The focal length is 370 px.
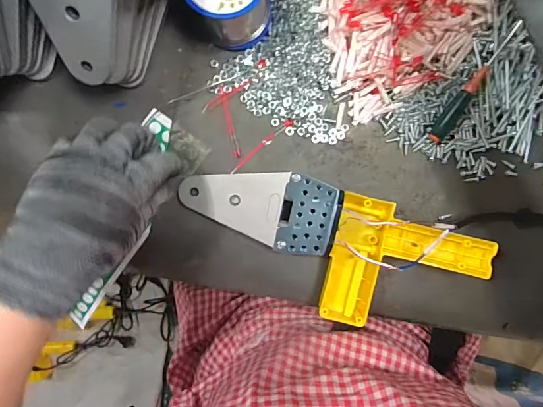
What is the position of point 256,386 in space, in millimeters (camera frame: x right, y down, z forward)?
(-11, 135, 276)

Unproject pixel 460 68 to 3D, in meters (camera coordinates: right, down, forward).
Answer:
(0.171, -0.122, 0.325)

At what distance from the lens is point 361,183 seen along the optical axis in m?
0.354

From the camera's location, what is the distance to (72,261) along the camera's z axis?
9.75 inches

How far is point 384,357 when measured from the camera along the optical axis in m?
0.336

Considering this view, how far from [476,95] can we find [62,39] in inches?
13.51

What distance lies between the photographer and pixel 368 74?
0.333m

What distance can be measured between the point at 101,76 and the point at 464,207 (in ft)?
1.111

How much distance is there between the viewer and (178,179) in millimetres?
345

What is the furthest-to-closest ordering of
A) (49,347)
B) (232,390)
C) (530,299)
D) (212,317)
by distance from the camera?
(49,347) > (212,317) > (530,299) > (232,390)

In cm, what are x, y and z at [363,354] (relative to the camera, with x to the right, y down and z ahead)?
(8.5, 13.9, 33.7)

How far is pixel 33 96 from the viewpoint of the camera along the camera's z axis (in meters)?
0.334

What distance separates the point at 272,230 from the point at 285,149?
0.255ft

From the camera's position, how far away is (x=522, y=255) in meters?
0.371

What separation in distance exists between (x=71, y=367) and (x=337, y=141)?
1119 millimetres

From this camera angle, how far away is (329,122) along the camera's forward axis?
34.5 centimetres

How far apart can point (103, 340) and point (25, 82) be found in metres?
0.944

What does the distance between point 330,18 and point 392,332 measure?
332 millimetres

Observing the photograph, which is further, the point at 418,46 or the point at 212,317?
the point at 212,317

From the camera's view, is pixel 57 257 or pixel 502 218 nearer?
pixel 57 257

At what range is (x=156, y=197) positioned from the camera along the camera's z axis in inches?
12.45

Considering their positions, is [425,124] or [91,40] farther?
[425,124]

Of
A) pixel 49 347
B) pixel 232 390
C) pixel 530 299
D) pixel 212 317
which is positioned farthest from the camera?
pixel 49 347
